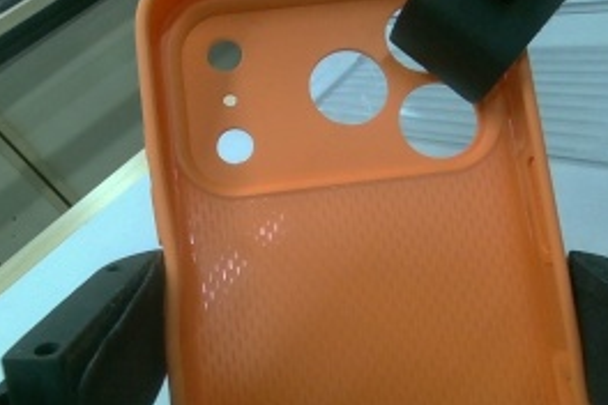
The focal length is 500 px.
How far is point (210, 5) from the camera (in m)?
0.095
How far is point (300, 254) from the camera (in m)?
0.093
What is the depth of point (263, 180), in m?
0.095
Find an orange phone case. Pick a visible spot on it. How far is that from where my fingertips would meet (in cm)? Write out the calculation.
Where the fingertips would meet: pixel (358, 281), depth: about 11.4 cm
Orange phone case: pixel (378, 392), depth: about 8.9 cm
Ahead = object depth - fingertip depth = 8.9 - 11.4 = -2.5 cm
Right of the fingertips: about 0.2 cm
Down from the fingertips: about 1.8 cm
Straight-line distance = sqrt(ahead^2 + right^2 + down^2) = sqrt((-2.5)^2 + 0.2^2 + 1.8^2) = 3.1 cm
